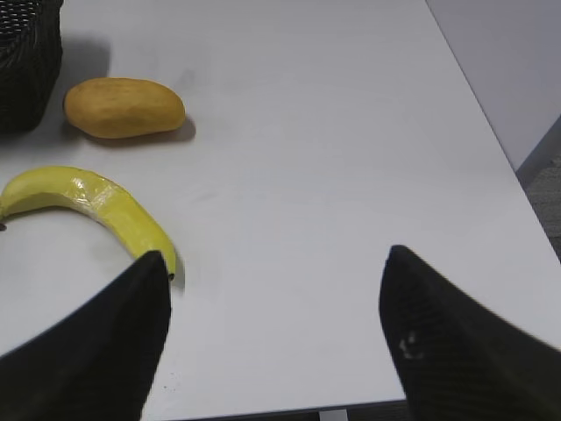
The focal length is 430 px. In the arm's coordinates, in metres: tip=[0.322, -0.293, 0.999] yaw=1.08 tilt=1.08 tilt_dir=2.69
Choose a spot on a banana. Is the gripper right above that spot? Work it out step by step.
Banana: at (76, 189)
Spot straight below the gripper: below the picture
Gap right in the picture ≈ -0.175 m
Gap up in the picture ≈ 0.171 m
Picture right, in the arm's axes = (cos(yaw), sin(yaw)) = (cos(1.08), sin(1.08)) = (0.471, 0.882)
Picture up, in the arm's axes = (-sin(yaw), cos(yaw)) = (-0.882, 0.471)
Move = gap right × picture right + gap up × picture up = -0.175 × (0.471, 0.882) + 0.171 × (-0.882, 0.471) = (-0.233, -0.074) m
New position = tip + move = (0.322, -0.293) + (-0.233, -0.074) = (0.089, -0.367) m
Distance to move = √((-0.233)² + (-0.074)²) = 0.244 m
Lined up (within 0.02 m)? 0.244 ≥ 0.02, so no
